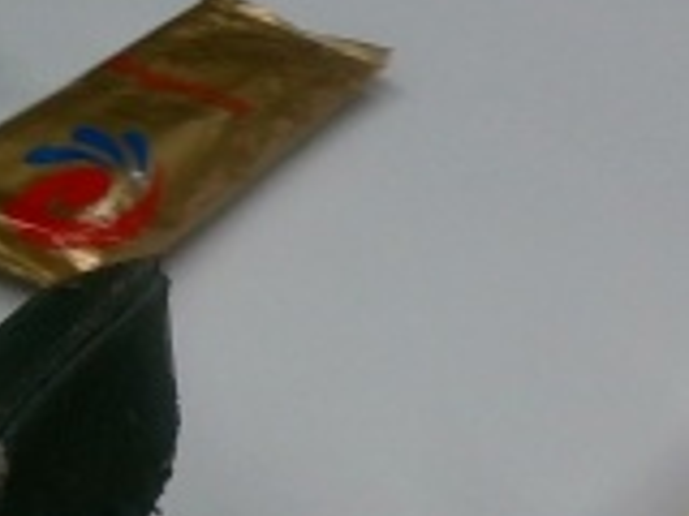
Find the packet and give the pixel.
column 127, row 144
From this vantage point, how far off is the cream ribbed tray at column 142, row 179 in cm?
Can't see any cream ribbed tray
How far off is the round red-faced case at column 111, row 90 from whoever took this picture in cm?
Not found
